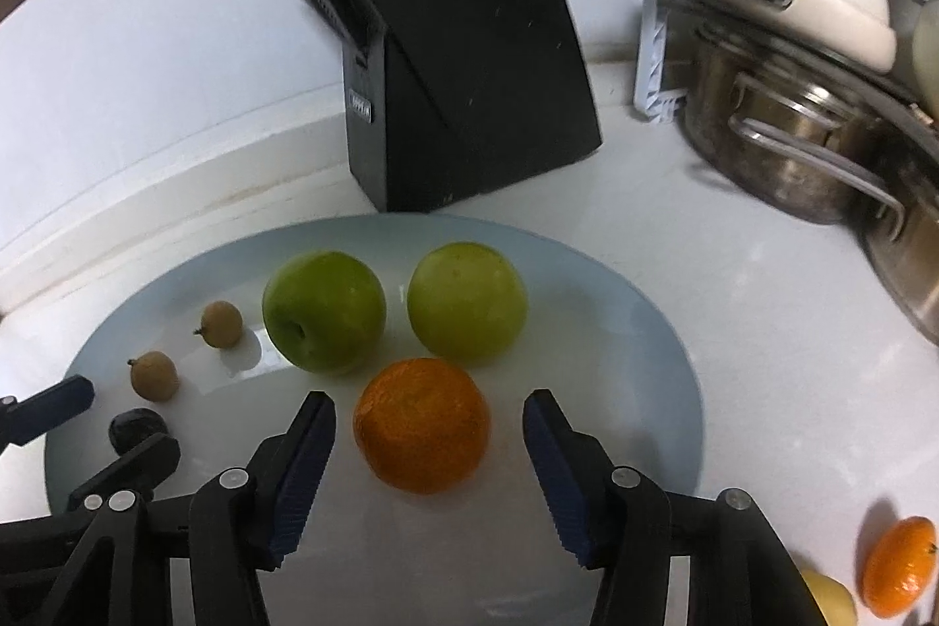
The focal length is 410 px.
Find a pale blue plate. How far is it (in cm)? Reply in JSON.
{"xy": [620, 365], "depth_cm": 15.0}
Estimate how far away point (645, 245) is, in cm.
21.3
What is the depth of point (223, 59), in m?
0.234
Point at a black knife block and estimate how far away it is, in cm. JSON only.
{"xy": [455, 35], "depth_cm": 17.6}
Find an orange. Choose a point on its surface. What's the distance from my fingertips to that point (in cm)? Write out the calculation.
Where the fingertips would meet: pixel (431, 403), depth: about 12.9 cm
Orange: pixel (422, 424), depth: about 11.7 cm
Forward = object depth - fingertip depth = 11.7 - 12.9 = -1.2 cm
Right of the fingertips: about -0.3 cm
Down from the fingertips: about 0.3 cm
Straight-line distance = sqrt(forward^2 + right^2 + down^2) = sqrt((-1.2)^2 + (-0.3)^2 + 0.3^2) = 1.3 cm
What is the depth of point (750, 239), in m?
0.205
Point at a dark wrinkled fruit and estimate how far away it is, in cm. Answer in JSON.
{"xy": [136, 426], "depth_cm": 13.9}
